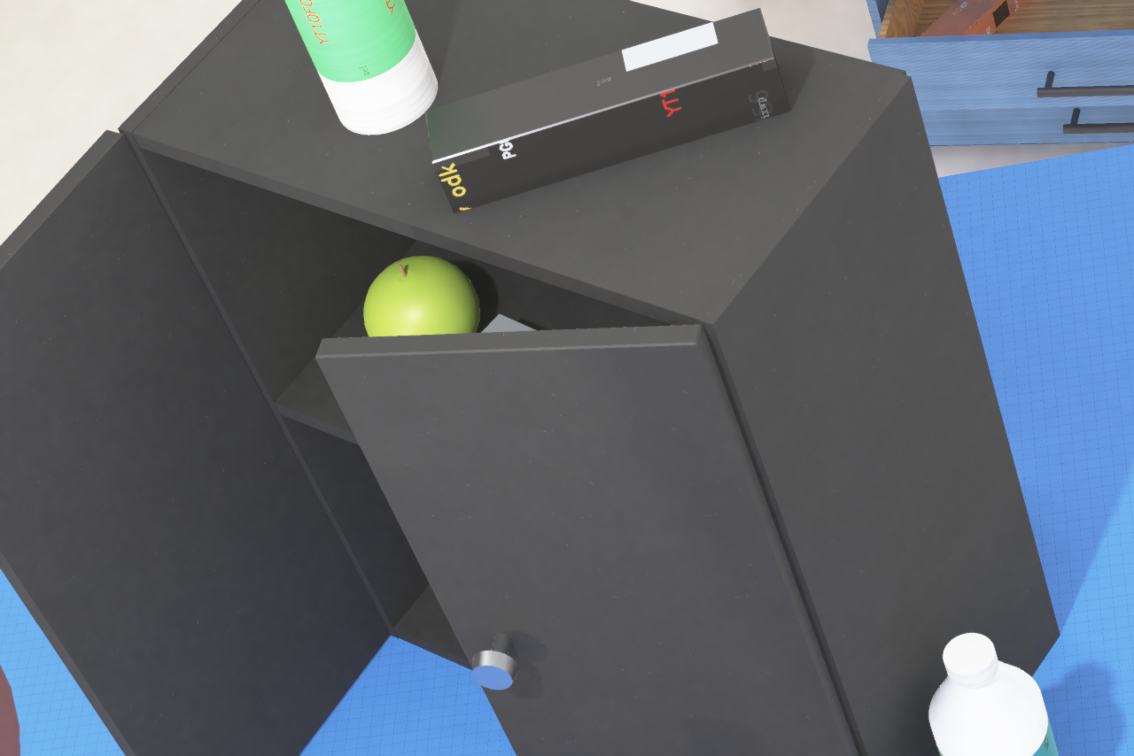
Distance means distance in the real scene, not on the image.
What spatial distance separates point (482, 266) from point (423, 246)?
0.052m

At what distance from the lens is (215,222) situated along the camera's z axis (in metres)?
1.789

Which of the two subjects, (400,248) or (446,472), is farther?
(400,248)

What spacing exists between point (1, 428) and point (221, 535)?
225 millimetres

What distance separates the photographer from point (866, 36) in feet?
11.810

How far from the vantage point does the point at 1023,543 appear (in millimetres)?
1814

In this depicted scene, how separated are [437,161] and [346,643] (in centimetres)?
55.6

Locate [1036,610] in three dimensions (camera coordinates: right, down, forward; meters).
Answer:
(0.299, 0.148, 1.855)

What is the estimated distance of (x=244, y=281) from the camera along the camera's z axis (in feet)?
5.987

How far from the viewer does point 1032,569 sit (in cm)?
183.4

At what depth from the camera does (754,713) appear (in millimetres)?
1700

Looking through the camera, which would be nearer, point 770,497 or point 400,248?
point 770,497

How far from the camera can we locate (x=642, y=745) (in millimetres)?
1751

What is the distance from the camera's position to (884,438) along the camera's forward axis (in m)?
1.638

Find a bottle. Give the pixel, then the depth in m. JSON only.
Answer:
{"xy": [988, 705], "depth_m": 1.687}

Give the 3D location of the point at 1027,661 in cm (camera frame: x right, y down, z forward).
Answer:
(29.4, 18.1, 186.5)

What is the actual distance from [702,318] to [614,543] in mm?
184

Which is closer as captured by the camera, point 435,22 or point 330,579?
point 435,22
